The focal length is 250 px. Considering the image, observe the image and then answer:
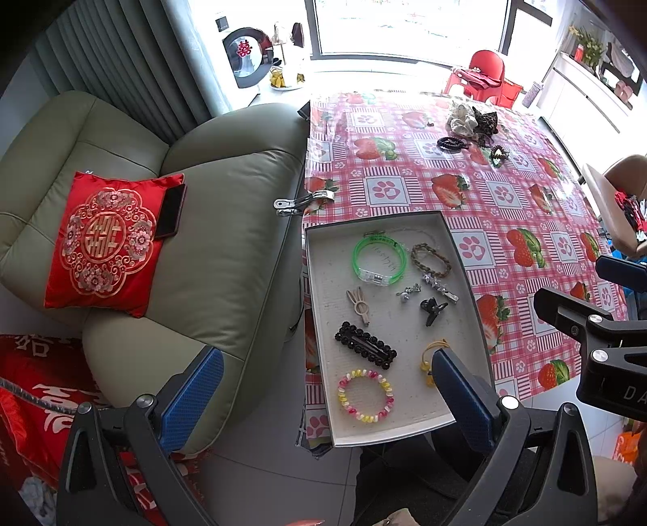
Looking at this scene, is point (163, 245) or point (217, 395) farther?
point (163, 245)

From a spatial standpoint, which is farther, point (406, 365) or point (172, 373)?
point (172, 373)

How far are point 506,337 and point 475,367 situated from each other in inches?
3.00

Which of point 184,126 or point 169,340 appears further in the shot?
point 184,126

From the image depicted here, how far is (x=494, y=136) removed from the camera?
46.3cm

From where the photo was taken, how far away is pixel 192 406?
8.2 cm

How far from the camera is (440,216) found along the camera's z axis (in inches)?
13.42

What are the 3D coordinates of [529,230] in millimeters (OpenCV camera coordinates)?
(386, -86, 351)

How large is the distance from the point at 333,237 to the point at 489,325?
0.877ft

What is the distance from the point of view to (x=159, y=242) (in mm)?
525

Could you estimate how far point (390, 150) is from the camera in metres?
0.447

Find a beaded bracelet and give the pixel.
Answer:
(366, 395)

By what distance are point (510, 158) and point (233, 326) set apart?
0.730 metres

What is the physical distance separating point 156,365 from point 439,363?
1.667 ft

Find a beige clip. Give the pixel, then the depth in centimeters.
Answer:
(359, 306), 32.4 centimeters

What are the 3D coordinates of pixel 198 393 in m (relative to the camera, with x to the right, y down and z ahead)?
(-0.055, 0.050, 0.089)

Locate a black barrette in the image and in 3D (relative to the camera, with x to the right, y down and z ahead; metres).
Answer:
(365, 345), at (0.049, 0.085, 0.299)

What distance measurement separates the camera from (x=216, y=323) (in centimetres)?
44.7

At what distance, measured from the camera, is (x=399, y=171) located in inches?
16.60

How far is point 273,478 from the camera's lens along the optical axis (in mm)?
675
